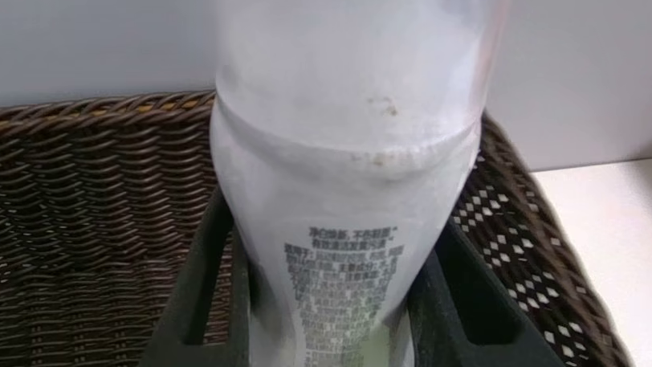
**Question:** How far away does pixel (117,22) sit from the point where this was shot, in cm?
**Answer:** 20.9 cm

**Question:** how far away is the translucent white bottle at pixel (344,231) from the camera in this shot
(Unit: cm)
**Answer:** 10.5 cm

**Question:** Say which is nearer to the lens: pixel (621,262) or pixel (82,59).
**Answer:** Pixel (82,59)

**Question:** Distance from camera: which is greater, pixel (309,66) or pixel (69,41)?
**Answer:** Pixel (69,41)

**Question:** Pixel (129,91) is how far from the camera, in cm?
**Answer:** 23.8 cm

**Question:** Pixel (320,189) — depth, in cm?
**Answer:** 10.1 cm

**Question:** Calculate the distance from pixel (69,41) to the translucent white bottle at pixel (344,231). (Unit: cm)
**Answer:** 16.7 cm

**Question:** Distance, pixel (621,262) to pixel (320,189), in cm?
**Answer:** 33.1 cm

